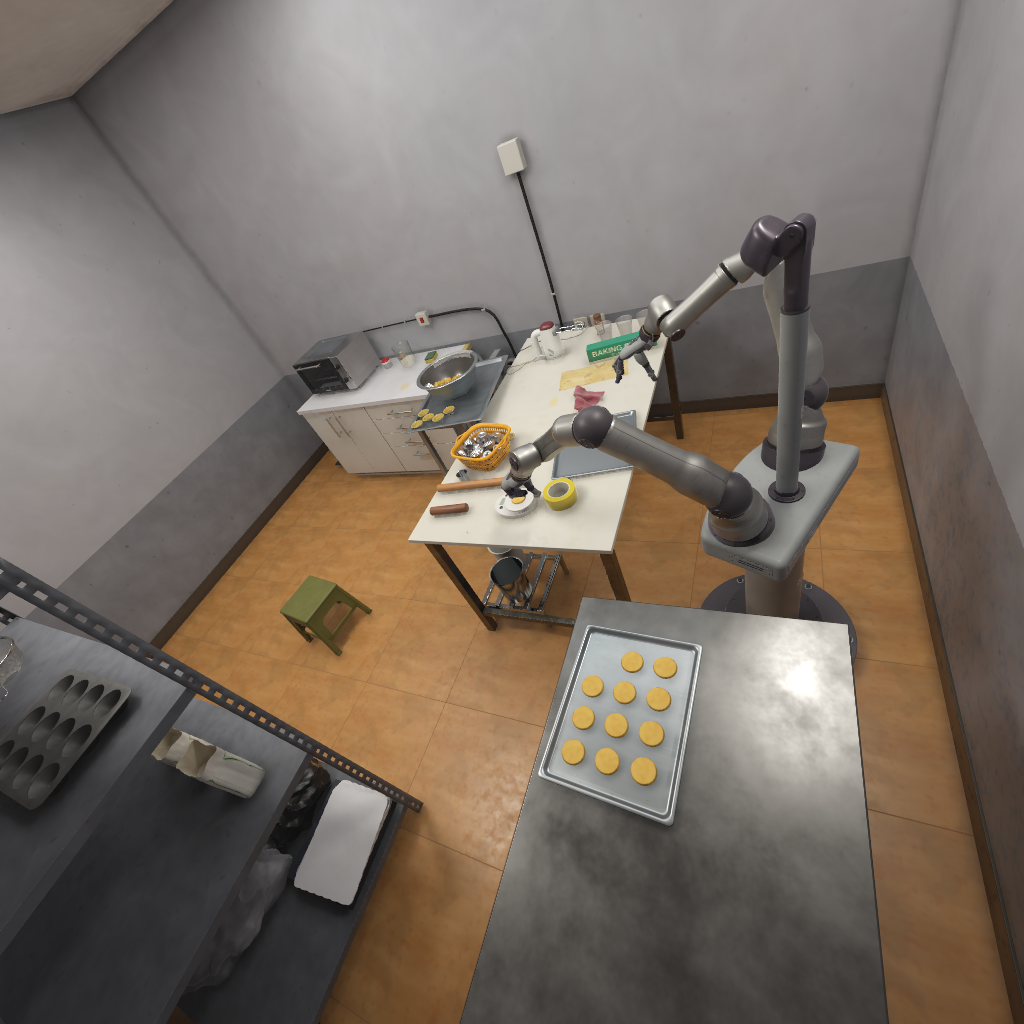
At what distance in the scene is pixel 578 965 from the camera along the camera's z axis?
84.5 centimetres

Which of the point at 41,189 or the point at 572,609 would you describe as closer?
the point at 572,609

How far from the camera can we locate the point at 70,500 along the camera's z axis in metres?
2.76

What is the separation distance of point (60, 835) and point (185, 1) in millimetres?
3331

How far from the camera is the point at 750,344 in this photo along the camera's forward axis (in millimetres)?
2509

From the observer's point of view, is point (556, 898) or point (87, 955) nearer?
point (556, 898)

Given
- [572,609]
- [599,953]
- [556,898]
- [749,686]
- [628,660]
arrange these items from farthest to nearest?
[572,609] > [628,660] > [749,686] > [556,898] > [599,953]

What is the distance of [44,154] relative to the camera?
8.680ft

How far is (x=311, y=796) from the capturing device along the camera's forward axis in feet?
5.99

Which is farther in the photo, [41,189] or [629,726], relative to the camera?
[41,189]

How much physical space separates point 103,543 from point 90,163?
2275mm

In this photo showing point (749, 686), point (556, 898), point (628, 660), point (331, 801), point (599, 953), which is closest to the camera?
point (599, 953)

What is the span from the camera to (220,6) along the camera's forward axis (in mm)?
2171

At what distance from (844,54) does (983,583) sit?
1843 mm

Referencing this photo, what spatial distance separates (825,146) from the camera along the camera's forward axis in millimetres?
1850

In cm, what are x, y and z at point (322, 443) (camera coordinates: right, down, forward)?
(-172.4, -62.3, 430.5)

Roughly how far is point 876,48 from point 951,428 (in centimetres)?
133.9

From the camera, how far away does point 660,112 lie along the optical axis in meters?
1.94

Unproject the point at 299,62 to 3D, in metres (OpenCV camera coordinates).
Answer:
(-1.003, -2.121, 2.233)

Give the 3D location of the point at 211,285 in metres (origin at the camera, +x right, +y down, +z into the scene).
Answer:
(-2.186, -1.648, 3.442)

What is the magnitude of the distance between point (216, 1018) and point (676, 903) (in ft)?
5.56

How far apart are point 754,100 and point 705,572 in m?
1.89

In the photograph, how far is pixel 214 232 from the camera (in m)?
3.12
